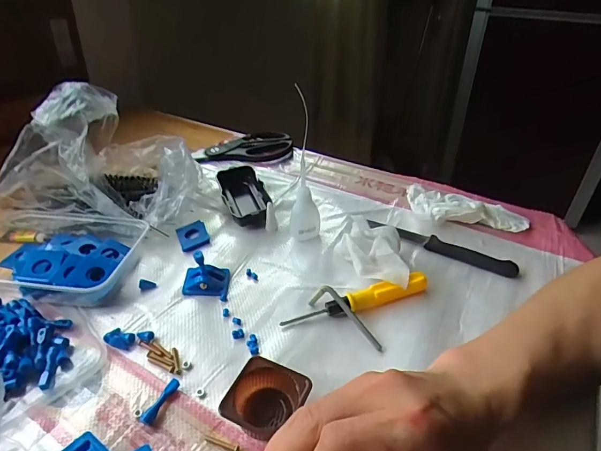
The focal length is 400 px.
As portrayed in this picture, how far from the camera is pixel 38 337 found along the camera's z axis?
1.172 feet

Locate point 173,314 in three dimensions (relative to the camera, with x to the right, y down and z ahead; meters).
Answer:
(-0.122, 0.085, 0.389)

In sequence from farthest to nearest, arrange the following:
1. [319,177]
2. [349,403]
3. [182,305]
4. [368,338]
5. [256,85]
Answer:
[256,85] > [319,177] > [182,305] > [368,338] > [349,403]

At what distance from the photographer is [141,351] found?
35.7 cm

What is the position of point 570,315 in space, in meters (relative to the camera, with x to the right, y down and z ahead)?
(0.202, 0.067, 0.303)

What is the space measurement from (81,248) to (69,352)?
0.121 metres

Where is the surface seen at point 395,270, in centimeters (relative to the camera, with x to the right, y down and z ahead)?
(9.3, 4.4, 39.8)

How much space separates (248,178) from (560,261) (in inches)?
15.29

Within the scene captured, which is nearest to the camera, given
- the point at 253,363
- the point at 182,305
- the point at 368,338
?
the point at 253,363

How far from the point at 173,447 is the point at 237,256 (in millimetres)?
206

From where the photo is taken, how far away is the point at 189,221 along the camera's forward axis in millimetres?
501

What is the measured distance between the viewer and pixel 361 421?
203mm

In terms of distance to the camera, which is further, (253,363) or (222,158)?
(222,158)

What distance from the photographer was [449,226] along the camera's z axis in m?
0.485

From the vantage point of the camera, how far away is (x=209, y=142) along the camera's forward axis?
703 millimetres

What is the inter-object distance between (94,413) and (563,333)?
35.9cm

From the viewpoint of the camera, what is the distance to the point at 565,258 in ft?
1.450

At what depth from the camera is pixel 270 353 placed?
1.155 ft

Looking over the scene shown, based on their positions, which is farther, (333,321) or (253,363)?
(333,321)

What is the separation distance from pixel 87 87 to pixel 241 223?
24.4 centimetres

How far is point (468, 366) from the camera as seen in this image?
0.883ft

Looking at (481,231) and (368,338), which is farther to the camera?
(481,231)

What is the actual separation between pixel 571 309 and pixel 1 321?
486mm
